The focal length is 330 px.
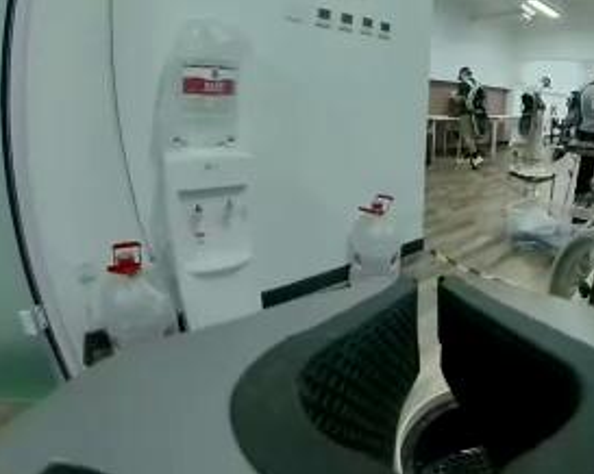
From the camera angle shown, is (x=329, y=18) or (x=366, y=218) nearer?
(x=329, y=18)

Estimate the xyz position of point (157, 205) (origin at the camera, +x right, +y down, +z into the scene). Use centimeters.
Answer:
(-54.8, -10.3, 136.6)

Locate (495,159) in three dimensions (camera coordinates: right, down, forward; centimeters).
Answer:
(317.9, -114.8, 460.4)

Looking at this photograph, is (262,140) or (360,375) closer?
(360,375)

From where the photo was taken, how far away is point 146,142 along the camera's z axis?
1262 millimetres

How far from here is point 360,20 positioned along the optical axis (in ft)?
4.540

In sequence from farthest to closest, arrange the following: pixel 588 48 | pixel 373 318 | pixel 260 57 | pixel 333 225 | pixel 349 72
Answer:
1. pixel 588 48
2. pixel 333 225
3. pixel 349 72
4. pixel 260 57
5. pixel 373 318

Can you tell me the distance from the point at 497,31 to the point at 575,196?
9.336 ft

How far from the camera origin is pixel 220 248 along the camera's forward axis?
4.179 ft

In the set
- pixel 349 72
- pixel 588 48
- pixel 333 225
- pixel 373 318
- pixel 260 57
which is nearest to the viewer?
pixel 373 318

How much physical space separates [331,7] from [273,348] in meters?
1.631

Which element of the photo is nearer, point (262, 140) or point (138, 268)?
point (138, 268)

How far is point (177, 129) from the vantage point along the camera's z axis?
1139mm

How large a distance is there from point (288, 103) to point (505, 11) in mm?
4458

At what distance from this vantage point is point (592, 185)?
2.665 m

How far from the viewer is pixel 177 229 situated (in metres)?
1.177

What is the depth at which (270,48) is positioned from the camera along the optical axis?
129.7 cm

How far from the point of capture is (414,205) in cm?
197.7

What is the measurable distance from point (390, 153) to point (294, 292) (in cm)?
90.6

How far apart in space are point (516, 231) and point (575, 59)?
12.554ft

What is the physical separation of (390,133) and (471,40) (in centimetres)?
328.5

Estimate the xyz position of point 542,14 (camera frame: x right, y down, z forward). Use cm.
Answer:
(384.8, -356.5, 344.4)

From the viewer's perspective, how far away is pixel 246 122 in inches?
54.80
